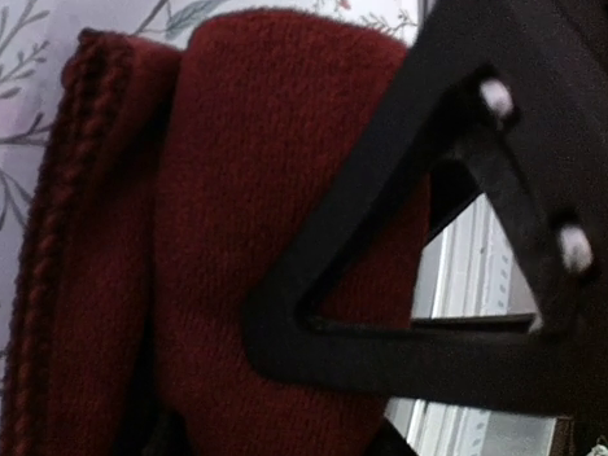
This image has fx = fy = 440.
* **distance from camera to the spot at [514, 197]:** 2.2 inches
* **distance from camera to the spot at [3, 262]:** 3.0 inches
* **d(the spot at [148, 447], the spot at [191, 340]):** 0.9 inches
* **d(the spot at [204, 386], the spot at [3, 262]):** 1.9 inches
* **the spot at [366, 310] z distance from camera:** 3.1 inches
